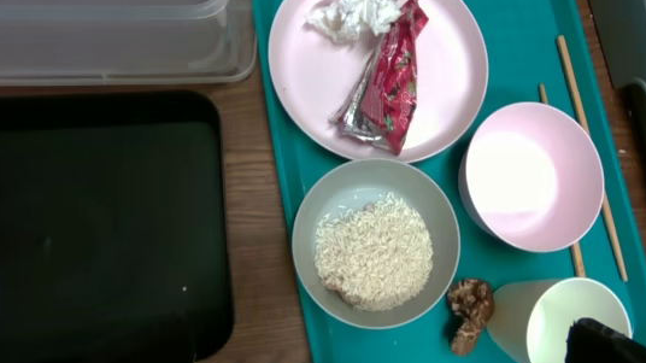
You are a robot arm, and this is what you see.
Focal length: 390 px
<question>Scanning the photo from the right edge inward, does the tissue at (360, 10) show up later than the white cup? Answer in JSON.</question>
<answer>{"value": "yes"}</answer>
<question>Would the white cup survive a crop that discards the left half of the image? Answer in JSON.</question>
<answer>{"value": "yes"}</answer>
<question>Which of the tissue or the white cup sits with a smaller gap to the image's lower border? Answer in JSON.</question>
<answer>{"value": "the white cup"}</answer>
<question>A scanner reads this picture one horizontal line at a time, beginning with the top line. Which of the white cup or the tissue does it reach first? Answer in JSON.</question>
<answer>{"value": "the tissue"}</answer>
